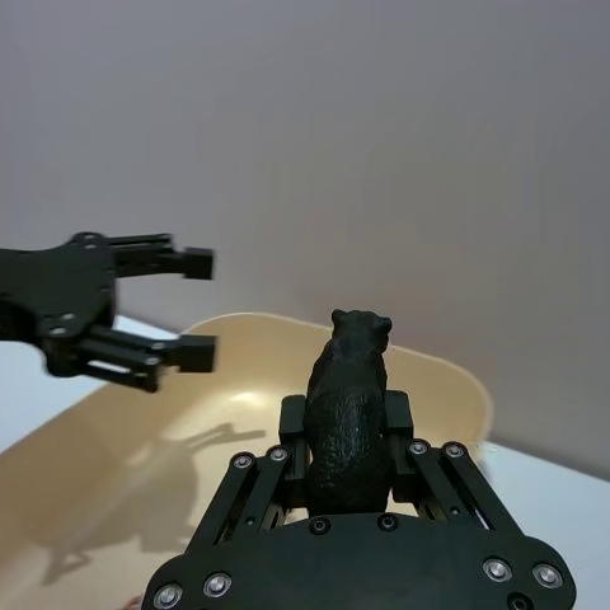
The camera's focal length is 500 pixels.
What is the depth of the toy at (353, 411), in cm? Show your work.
Real size ≈ 2.6 cm
Edge pixels: (305, 412), (385, 411)
Size in the image = √((385 - 305)² + (412 - 411)²) = 80 px
Distance from the camera = focal length × real size / size in the image = 500 × 2.6 / 80 = 16.2 cm
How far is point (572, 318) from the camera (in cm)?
32.4
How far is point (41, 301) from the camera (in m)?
0.229
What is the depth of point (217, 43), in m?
0.361
